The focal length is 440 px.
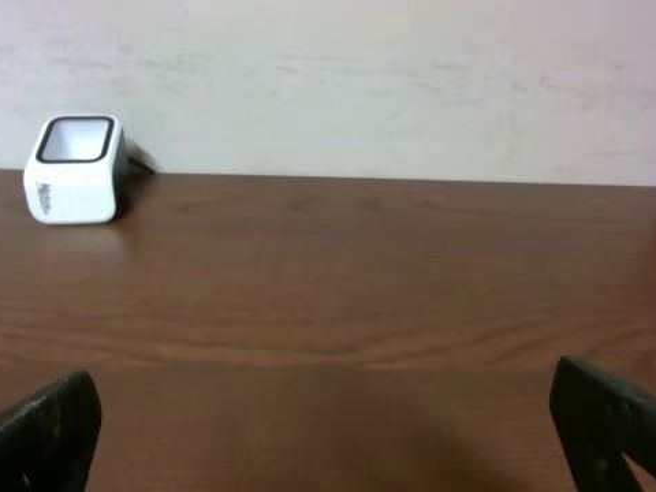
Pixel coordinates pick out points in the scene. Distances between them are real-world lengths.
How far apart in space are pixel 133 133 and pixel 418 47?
36.9cm

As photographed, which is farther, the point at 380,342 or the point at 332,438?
the point at 380,342

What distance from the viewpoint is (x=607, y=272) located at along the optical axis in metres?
0.433

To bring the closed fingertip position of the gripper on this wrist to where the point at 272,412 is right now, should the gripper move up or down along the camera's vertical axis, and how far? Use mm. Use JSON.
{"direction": "down", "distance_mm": 71}

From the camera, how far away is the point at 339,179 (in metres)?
0.594

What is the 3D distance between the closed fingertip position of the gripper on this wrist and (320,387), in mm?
213

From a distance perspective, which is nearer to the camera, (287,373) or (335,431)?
(335,431)

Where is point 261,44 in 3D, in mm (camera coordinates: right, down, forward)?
(-77, -235, 512)

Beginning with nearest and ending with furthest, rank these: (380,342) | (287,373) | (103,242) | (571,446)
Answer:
(571,446), (287,373), (380,342), (103,242)

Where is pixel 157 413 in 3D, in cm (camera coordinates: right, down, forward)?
(-10.7, 10.5, 27.4)

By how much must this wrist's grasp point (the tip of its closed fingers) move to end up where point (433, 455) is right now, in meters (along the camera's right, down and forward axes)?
(0.064, 0.088, 0.165)

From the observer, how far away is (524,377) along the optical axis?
1.033 ft

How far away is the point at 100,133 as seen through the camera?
0.484 meters

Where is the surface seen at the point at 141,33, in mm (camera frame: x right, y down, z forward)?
(-216, -246, 503)

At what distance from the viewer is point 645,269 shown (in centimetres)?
44.0

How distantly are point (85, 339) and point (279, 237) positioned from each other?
0.676ft

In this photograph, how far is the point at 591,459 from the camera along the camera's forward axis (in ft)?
0.276

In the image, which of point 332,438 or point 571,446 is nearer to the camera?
point 571,446

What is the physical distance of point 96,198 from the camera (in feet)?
1.481

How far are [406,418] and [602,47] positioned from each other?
50.0 cm

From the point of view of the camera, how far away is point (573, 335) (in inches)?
13.99

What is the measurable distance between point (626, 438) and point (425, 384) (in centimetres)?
24.1

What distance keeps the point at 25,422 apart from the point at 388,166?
55.3 centimetres

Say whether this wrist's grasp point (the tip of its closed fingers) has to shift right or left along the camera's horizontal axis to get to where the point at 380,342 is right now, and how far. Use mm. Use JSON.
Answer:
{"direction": "right", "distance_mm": 43}

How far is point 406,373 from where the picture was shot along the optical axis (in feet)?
1.027

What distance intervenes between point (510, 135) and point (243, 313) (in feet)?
1.381

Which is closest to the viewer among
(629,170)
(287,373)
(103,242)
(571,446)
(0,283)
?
(571,446)
